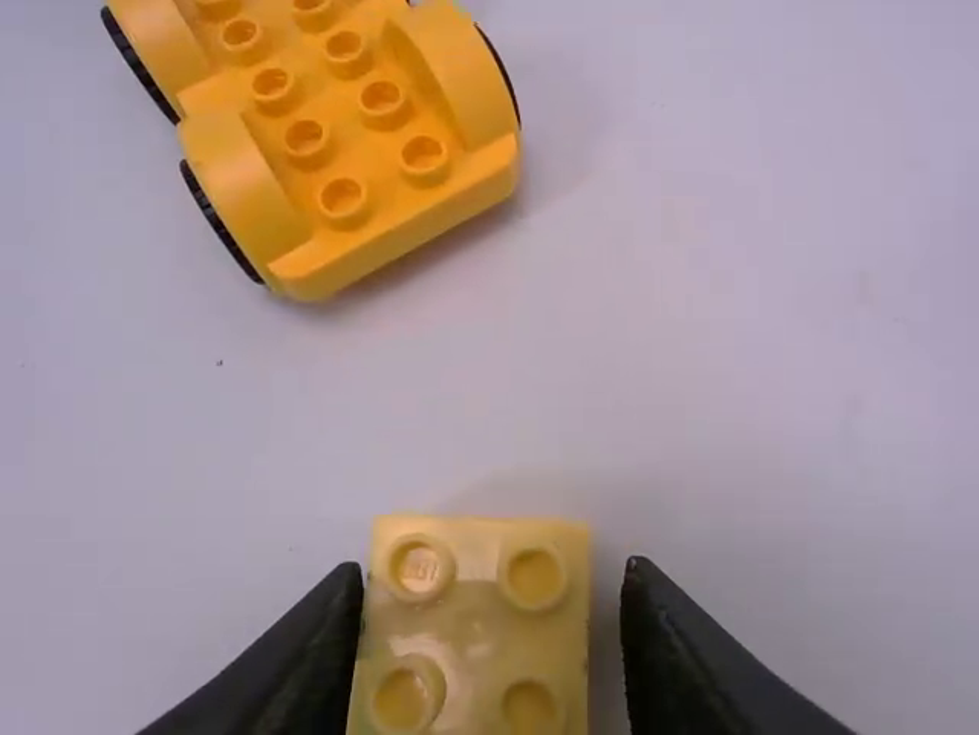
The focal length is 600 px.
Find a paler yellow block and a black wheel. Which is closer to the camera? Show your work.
Paler yellow block: at (474, 639), depth: about 8.1 cm
Black wheel: at (110, 22), depth: about 11.9 cm
Comparison: 8.1 < 11.9
Answer: paler yellow block
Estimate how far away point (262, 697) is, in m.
0.058
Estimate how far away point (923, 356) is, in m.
0.109
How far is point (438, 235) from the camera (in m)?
0.127
